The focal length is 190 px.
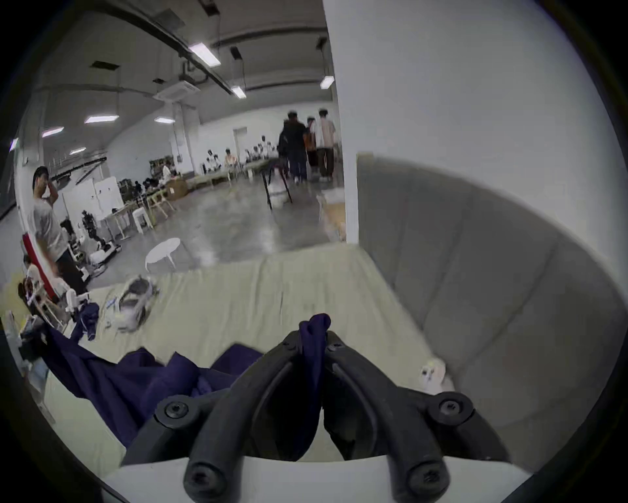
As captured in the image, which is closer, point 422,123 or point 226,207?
point 422,123

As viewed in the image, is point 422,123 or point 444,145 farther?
point 422,123

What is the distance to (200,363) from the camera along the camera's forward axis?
378mm

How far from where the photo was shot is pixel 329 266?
681 millimetres

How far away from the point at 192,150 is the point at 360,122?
21.761 ft

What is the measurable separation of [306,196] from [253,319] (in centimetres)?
294.8

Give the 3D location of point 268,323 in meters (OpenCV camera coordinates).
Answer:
(-0.127, 0.201, 0.489)

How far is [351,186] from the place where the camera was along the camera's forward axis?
3.088 ft

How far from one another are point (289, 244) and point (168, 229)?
2730 millimetres

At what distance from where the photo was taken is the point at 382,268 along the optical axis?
57.8 centimetres

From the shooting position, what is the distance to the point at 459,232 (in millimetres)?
239

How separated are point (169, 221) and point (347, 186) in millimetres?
4013

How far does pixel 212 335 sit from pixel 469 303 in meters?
0.614

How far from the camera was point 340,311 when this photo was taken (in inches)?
19.73

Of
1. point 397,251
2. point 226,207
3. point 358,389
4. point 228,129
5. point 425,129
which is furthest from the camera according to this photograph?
point 228,129

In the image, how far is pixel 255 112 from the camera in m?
4.577

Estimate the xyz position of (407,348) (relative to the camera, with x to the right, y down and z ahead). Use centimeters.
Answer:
(22.6, 23.2, 37.4)

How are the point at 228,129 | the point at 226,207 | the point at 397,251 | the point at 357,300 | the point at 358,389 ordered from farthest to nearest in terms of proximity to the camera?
the point at 228,129, the point at 226,207, the point at 357,300, the point at 397,251, the point at 358,389

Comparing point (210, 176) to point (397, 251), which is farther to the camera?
point (210, 176)

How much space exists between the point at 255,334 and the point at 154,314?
461 mm

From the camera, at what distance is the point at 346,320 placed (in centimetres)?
47.5

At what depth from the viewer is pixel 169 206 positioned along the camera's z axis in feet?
12.851

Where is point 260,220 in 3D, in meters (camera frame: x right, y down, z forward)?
(-0.752, -0.440, 2.530)
